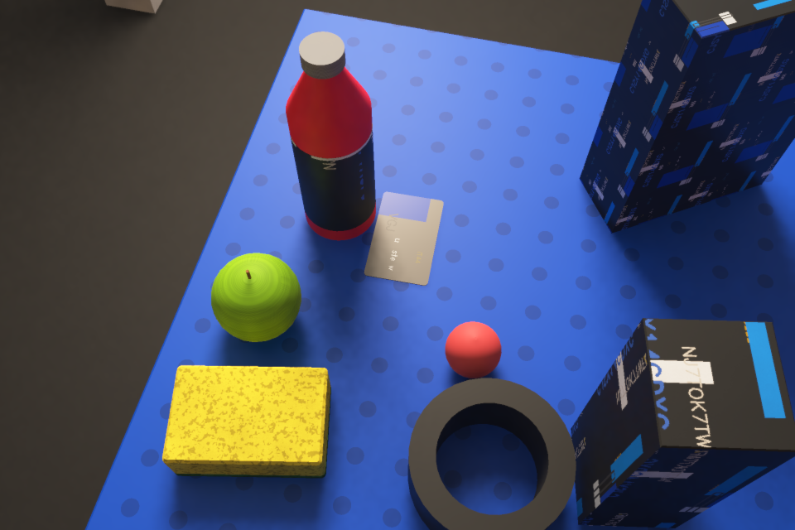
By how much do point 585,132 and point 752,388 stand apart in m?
0.376

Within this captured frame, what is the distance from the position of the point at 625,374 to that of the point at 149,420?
35.2 centimetres

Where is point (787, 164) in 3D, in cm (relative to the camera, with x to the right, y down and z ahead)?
(35.4, -9.1, 69.6)

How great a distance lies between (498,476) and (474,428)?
3.9 centimetres

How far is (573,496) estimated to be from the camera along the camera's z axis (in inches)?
21.70

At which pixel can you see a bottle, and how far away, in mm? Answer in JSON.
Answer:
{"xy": [332, 141], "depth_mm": 539}

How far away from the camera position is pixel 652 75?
0.525 metres

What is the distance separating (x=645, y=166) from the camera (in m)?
0.577

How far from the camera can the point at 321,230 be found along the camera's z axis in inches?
25.56

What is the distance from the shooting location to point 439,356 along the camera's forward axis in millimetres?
604

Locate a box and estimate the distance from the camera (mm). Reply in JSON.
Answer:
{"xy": [681, 422], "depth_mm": 377}

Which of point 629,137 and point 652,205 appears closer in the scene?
point 629,137

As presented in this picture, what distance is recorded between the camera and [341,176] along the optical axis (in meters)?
0.577

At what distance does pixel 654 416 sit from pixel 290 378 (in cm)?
26.9

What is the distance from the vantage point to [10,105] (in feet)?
5.021

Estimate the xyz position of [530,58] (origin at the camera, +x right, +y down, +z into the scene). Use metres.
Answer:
(0.131, -0.204, 0.759)

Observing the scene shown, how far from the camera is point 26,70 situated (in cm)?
157.6

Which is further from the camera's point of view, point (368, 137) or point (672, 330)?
point (368, 137)

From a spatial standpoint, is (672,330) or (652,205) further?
(652,205)
